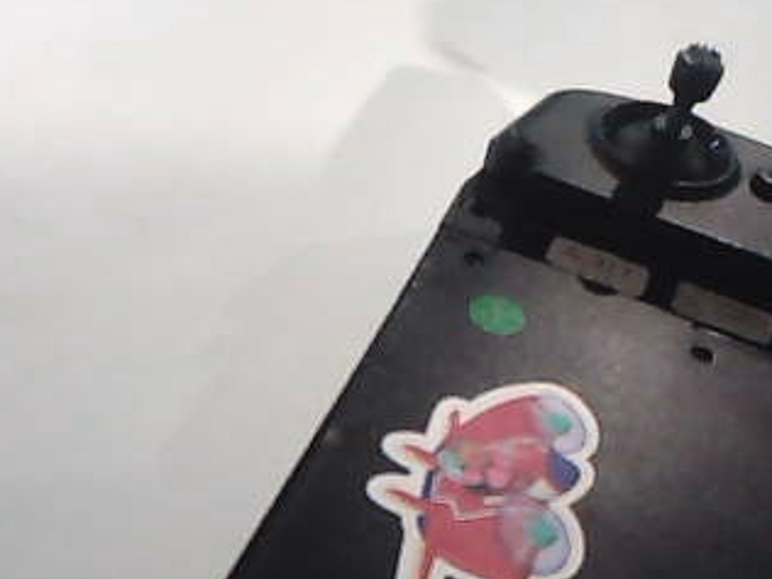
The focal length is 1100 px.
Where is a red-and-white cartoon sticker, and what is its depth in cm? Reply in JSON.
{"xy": [497, 475], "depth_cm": 17.1}
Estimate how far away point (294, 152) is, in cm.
25.7
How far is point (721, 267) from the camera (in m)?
0.213
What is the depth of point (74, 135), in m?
0.240
